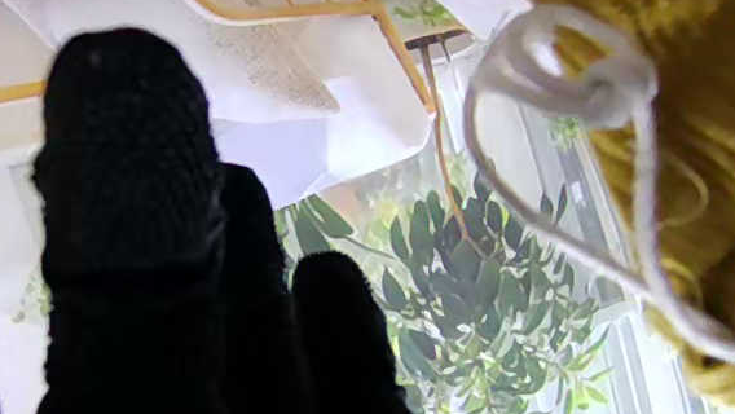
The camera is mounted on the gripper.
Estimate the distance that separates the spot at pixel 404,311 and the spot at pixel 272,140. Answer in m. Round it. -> 0.21 m
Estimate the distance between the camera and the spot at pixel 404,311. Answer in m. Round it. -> 0.68 m
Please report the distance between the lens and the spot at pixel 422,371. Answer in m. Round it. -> 0.68 m
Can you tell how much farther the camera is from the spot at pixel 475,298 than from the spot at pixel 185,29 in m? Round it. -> 0.19 m
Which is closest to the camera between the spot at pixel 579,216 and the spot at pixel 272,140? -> the spot at pixel 272,140
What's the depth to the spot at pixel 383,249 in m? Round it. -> 0.68 m
